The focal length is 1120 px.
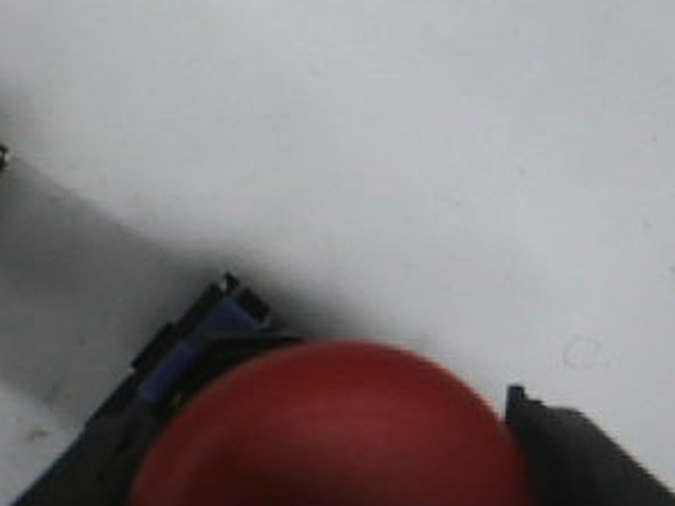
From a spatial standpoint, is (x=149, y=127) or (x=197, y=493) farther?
(x=149, y=127)

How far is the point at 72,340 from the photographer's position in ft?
0.547

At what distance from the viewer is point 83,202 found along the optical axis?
0.167 metres

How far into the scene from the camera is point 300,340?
0.174 m

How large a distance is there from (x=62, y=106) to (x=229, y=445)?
0.279 feet

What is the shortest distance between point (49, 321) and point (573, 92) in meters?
0.091

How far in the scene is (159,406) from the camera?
143 millimetres

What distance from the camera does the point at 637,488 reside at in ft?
0.329

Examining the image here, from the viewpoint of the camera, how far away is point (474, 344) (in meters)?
0.181

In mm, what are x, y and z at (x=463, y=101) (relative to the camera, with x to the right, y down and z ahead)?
(20, -24, 180)

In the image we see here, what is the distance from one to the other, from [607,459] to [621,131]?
0.091 metres

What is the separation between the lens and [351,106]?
176 mm

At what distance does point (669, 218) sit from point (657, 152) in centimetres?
1.1

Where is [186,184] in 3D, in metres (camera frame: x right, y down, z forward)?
(-0.023, -0.010, 0.170)

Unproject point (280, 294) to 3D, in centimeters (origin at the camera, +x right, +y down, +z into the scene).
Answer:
(-0.9, 0.6, 17.4)

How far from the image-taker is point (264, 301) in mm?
170

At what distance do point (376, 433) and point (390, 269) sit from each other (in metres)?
0.080

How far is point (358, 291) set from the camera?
176mm

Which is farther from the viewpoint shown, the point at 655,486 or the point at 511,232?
the point at 511,232

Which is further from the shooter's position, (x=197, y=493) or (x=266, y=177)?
(x=266, y=177)

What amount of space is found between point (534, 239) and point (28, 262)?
0.079m
